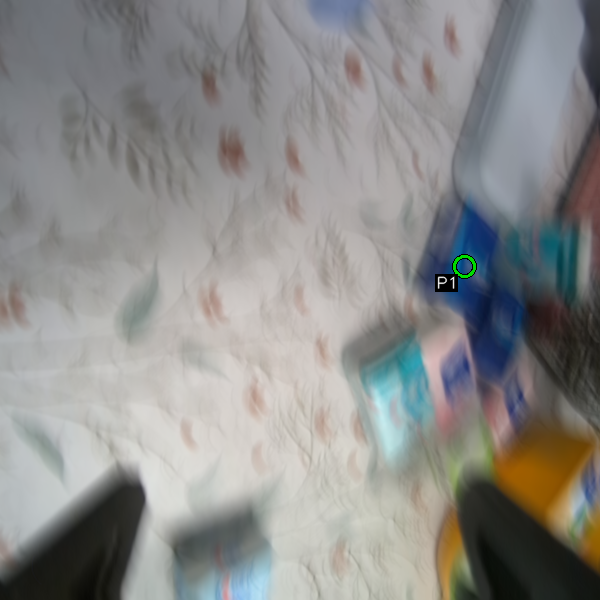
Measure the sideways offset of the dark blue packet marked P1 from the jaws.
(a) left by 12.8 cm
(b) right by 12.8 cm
(b)
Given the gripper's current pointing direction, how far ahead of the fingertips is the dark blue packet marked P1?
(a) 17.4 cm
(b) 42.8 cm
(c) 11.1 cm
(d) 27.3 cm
(a)
